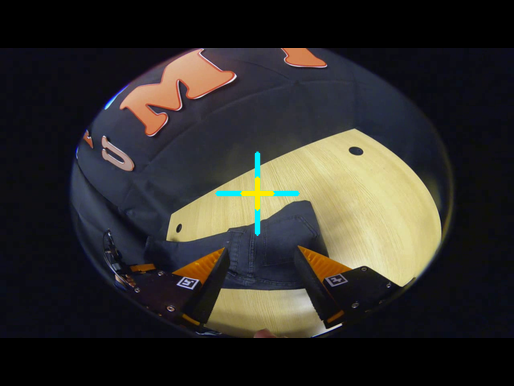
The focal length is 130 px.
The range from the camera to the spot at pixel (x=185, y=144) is 30.9 cm.
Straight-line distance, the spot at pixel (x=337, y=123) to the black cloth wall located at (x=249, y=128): 32.5 cm.
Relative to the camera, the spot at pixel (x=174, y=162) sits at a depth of 35.6 cm.
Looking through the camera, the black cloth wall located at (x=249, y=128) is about 31.6 cm away.
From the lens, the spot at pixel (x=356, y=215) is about 22.4 cm away.
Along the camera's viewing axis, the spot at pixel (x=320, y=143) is 40.5 cm out.
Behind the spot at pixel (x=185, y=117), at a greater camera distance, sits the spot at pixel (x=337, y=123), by 8.8 cm.
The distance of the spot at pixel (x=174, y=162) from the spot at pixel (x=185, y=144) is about 9.5 cm.
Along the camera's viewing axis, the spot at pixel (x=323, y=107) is 26.5 cm out.
